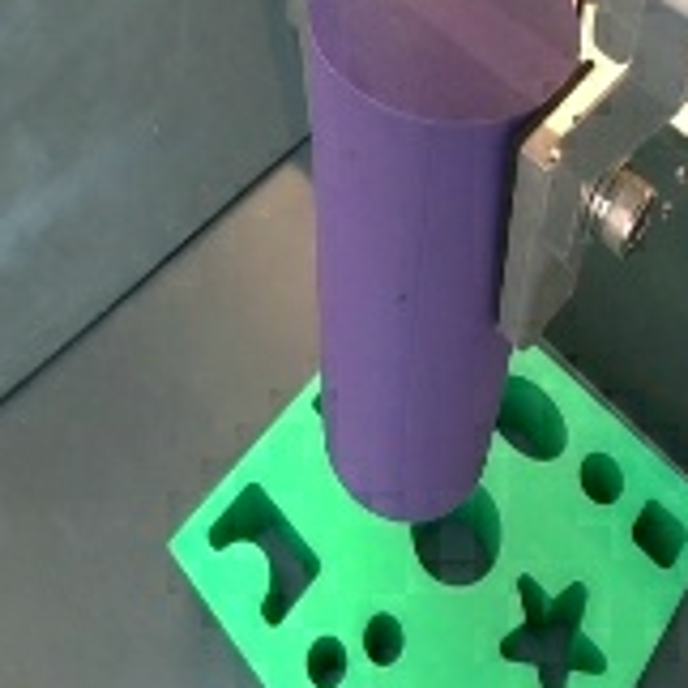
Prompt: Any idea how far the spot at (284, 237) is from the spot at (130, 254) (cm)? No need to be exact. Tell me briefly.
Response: The distance separating the spot at (284, 237) and the spot at (130, 254) is roughly 12 centimetres.

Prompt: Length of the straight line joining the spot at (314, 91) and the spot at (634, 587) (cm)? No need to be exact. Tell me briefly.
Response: As the crow flies, the spot at (314, 91) to the spot at (634, 587) is 32 centimetres.

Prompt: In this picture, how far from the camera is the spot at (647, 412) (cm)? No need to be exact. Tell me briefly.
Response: The distance between the lens and the spot at (647, 412) is 45 centimetres.

